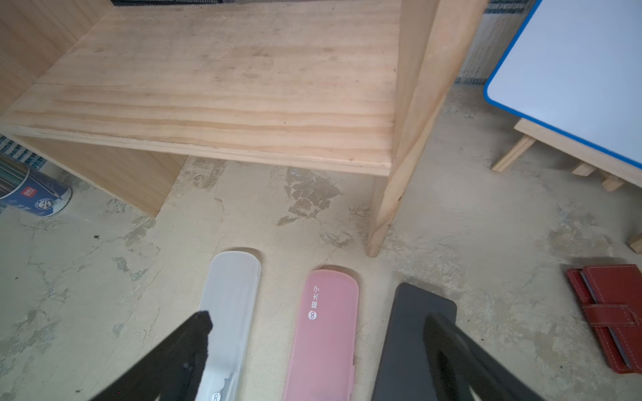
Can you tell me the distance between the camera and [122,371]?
303mm

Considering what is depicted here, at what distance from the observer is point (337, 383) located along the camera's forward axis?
27.3cm

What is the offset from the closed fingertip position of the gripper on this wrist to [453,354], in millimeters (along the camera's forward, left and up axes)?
(-19, -46, 1)

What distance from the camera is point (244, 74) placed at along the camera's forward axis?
8.39 inches

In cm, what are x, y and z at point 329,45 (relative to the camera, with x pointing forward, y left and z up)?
(21.9, -1.2, 13.9)

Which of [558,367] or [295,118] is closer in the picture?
[295,118]

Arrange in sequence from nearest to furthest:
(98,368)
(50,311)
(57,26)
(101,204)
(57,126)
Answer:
1. (57,126)
2. (57,26)
3. (98,368)
4. (50,311)
5. (101,204)

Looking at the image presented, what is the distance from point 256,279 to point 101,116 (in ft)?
0.814

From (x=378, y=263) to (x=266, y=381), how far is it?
0.668ft

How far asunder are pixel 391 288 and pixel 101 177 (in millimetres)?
432

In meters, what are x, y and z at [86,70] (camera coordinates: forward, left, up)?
(0.244, 0.251, 0.130)

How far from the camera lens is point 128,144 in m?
0.199

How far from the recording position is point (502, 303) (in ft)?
0.957

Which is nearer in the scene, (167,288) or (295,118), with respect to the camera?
(295,118)

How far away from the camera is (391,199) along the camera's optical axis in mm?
180

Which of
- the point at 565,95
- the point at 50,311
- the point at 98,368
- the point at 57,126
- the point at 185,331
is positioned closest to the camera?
the point at 185,331

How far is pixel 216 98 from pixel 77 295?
0.399m

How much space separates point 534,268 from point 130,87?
0.524m

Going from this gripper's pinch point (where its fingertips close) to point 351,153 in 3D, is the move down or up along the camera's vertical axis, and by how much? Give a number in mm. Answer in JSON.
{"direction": "up", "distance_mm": 80}

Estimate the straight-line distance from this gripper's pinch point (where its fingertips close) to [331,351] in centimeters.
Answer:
23.3

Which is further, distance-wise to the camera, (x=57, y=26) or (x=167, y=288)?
(x=167, y=288)

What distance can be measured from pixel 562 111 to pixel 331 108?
1.055ft

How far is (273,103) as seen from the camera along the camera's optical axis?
19.0 cm

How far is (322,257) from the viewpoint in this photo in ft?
1.128

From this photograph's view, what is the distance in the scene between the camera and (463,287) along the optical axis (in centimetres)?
30.5

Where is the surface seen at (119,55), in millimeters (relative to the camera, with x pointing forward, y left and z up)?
(251, 222, 149)

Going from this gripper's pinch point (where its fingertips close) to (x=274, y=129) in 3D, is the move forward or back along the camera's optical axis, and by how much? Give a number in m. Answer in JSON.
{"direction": "forward", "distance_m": 0.081}
